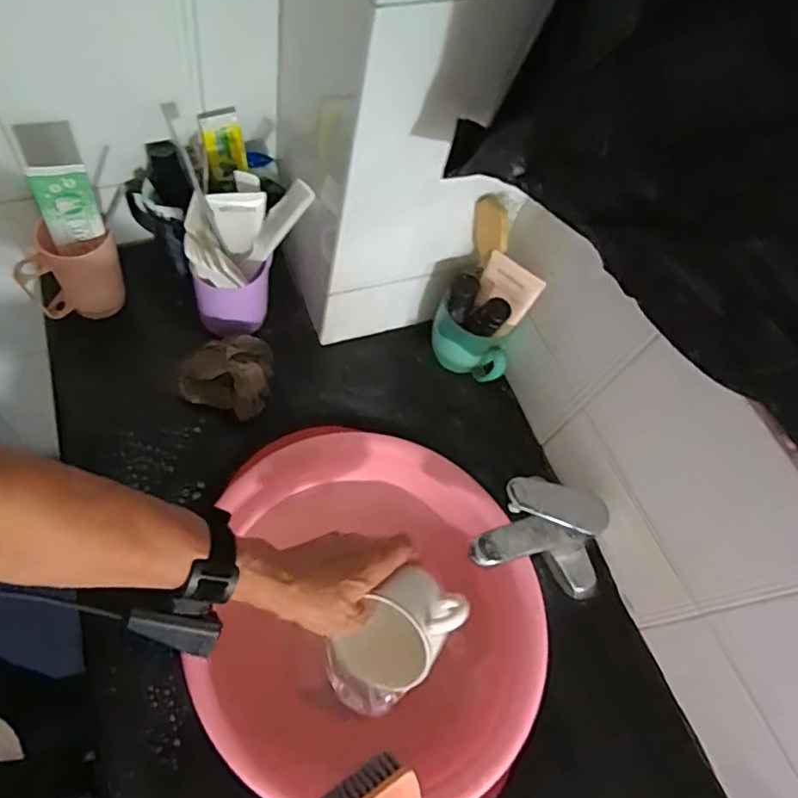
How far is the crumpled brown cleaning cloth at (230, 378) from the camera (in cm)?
66.3
